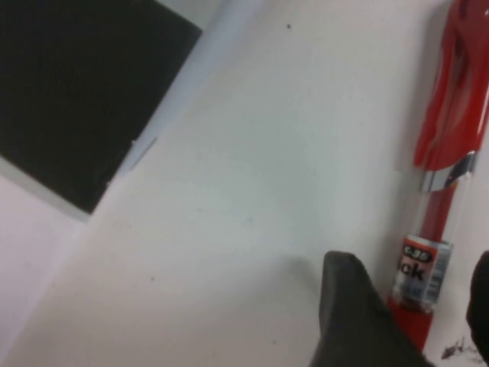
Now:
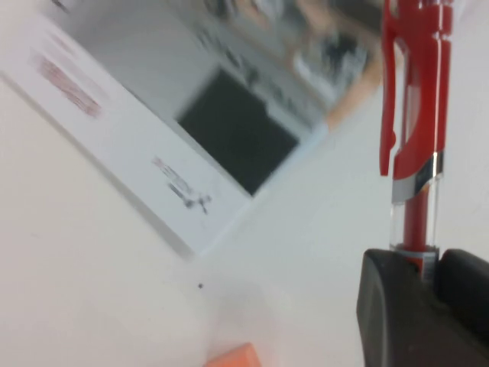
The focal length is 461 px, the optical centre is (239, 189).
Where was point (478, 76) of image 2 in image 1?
out of view
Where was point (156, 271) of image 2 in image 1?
out of view
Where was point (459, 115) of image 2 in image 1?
out of view
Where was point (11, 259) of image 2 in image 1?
out of view
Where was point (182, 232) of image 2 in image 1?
out of view
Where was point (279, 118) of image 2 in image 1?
out of view
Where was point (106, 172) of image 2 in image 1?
out of view
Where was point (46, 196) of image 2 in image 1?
out of view
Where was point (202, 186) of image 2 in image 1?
out of view
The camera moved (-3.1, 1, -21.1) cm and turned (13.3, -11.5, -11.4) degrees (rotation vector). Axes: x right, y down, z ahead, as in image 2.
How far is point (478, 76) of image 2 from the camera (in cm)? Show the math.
Same point in image 1: out of view, so can't triangulate
Depth by eye ≈ 32.1 cm
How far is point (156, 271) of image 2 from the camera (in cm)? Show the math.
Same point in image 1: out of view, so can't triangulate
Depth by eye ≈ 34.7 cm
